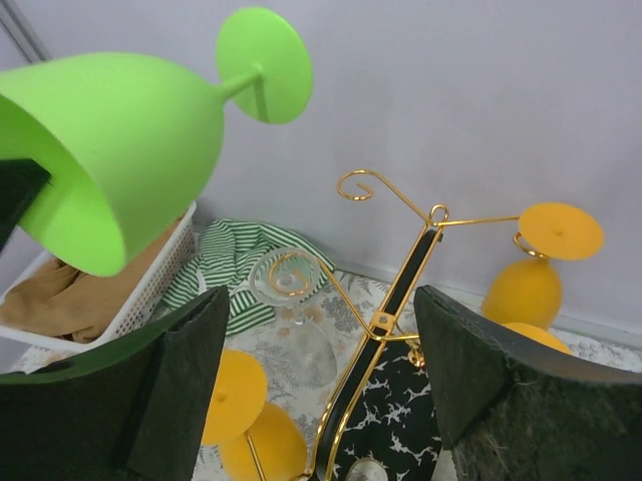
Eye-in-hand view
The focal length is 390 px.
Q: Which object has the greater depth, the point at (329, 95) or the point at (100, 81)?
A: point at (329, 95)
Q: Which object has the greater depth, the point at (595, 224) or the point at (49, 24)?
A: point at (49, 24)
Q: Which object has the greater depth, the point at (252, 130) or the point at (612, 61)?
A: point at (252, 130)
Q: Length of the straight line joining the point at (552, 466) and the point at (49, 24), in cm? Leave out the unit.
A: 82.5
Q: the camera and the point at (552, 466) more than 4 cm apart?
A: yes
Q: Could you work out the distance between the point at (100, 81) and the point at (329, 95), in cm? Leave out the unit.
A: 39.3
